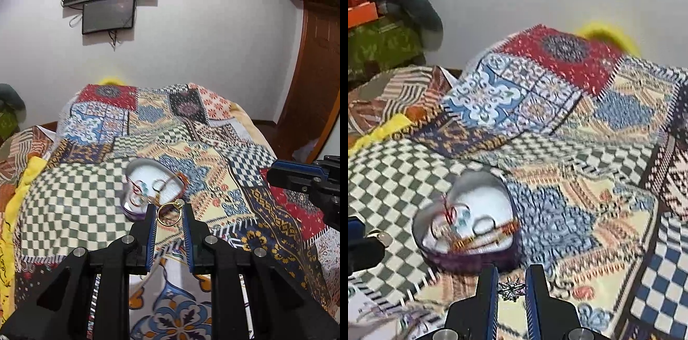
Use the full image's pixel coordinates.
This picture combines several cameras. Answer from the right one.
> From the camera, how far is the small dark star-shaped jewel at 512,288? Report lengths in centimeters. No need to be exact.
23 cm or so.
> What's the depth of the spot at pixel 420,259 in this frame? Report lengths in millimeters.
295 mm.
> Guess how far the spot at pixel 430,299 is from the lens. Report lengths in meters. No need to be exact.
Roughly 0.25 m.
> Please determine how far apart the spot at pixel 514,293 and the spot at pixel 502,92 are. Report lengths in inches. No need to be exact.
Close to 17 in.
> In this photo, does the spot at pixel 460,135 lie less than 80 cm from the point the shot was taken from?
yes
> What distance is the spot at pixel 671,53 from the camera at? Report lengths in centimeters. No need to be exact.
That's 121 cm.
